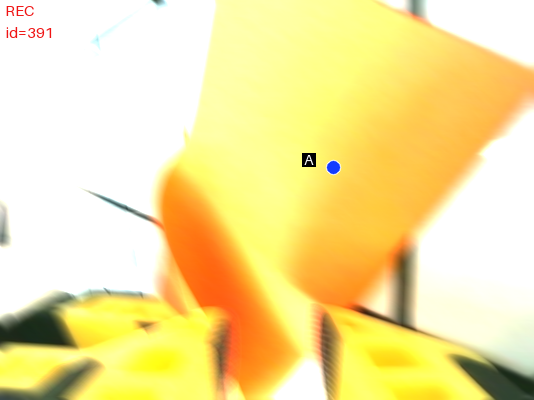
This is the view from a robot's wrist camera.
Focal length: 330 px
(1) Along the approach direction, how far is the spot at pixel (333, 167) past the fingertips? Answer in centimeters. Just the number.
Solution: 1.1
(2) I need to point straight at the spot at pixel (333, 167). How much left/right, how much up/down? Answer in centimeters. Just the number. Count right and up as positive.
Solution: [1.5, 4.3]
